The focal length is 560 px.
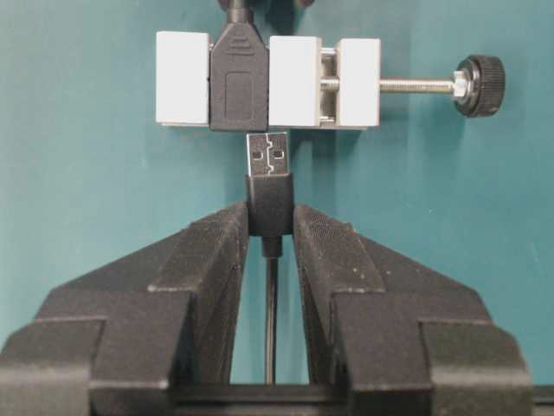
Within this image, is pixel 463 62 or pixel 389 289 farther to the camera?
pixel 463 62

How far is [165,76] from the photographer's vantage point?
0.150m

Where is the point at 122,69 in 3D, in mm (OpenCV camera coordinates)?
(-45, -44, 169)

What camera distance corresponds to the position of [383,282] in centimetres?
9.1

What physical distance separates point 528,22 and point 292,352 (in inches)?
5.05

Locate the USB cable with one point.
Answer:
(268, 186)

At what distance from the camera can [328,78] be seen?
0.515 ft

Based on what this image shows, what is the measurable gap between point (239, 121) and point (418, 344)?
3.71 inches

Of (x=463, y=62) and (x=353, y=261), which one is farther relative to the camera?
(x=463, y=62)

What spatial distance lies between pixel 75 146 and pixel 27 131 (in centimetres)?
1.5

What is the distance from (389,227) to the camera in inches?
7.15

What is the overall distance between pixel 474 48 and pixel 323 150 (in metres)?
0.057

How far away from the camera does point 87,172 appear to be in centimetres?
17.3

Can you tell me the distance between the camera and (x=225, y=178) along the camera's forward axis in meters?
0.176

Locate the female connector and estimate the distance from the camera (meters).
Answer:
(240, 87), 0.152 meters

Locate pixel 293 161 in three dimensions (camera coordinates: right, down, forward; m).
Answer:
(0.006, -0.017, 0.177)

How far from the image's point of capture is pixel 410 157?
17.9 centimetres

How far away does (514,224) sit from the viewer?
0.605 ft

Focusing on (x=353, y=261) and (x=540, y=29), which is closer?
(x=353, y=261)
